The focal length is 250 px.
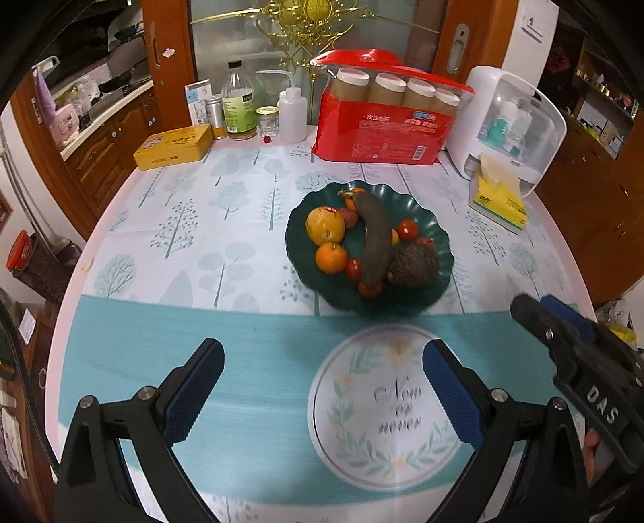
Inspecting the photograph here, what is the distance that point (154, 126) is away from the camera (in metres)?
1.252

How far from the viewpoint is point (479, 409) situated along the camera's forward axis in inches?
2.31

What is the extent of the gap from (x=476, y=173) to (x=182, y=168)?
65.0cm

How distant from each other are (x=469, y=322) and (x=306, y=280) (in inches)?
9.31

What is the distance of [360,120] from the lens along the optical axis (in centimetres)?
37.3

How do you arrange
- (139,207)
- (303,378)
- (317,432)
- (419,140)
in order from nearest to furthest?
(317,432)
(303,378)
(139,207)
(419,140)

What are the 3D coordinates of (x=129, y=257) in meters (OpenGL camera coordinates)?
(-0.315, 0.025, -0.317)

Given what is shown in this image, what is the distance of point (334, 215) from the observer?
309mm

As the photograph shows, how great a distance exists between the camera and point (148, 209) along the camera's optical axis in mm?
374

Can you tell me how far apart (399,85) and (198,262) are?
1.427 ft

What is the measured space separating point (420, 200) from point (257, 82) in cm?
43.1

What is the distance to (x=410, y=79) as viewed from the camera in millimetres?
324

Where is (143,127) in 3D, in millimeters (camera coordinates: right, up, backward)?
(-1207, 991, -1142)

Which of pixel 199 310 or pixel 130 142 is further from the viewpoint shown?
pixel 130 142

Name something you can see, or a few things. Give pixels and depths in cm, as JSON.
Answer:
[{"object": "yellow-red apple", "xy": [325, 224], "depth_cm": 30.8}, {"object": "dark green plate", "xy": [434, 227], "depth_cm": 35.8}, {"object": "long blackened banana", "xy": [376, 235], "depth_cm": 29.3}, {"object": "brown spiky round fruit", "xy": [415, 264], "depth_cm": 27.7}, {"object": "worktop", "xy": [181, 225], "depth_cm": 35.6}, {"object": "orange", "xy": [331, 258], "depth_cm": 30.0}]

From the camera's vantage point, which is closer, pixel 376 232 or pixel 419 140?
pixel 376 232

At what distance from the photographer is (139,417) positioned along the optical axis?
0.169 feet

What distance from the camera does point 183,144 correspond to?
0.418m
